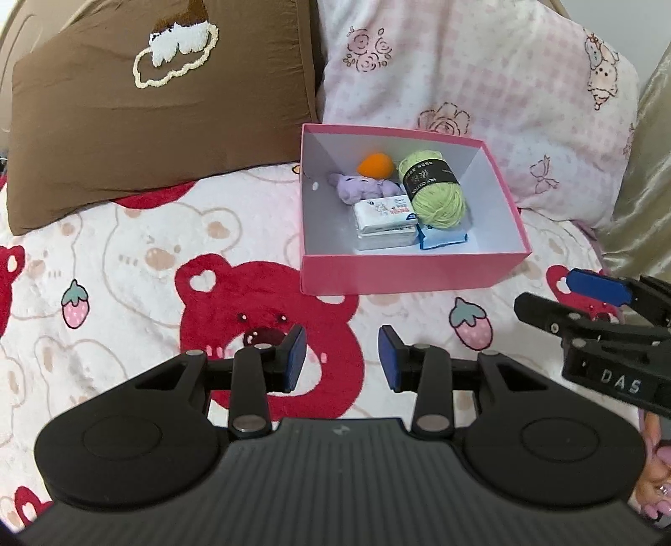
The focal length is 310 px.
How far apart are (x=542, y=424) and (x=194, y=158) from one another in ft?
1.615

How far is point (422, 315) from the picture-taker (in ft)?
1.313

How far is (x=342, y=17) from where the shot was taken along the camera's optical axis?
35.0cm

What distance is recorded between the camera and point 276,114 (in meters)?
0.414

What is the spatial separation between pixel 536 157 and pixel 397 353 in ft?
1.671

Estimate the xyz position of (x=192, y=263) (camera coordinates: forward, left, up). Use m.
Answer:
(0.395, 0.200, -0.006)

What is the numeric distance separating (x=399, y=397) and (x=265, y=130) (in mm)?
406

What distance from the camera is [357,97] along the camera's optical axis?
0.423 meters

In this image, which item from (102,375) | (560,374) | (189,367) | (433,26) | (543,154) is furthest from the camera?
(543,154)

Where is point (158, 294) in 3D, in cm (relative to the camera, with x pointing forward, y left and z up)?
(36.5, 24.0, -4.8)

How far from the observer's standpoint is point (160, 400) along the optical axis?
0.062 meters

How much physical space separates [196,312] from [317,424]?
0.350 m

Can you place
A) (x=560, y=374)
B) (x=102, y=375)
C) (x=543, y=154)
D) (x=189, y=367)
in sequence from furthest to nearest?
(x=543, y=154) > (x=560, y=374) > (x=102, y=375) > (x=189, y=367)

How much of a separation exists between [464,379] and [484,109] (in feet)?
1.544

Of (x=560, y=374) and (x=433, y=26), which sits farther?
(x=560, y=374)

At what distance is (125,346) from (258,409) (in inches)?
14.50

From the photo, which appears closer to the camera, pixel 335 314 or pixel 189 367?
pixel 189 367

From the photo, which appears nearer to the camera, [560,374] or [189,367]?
[189,367]

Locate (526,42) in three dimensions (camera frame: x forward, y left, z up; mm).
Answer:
(323, -285, 328)

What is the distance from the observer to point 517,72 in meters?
0.360

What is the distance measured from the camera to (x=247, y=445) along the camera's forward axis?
52mm

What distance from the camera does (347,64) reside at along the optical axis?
0.396m

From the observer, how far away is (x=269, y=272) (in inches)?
15.79
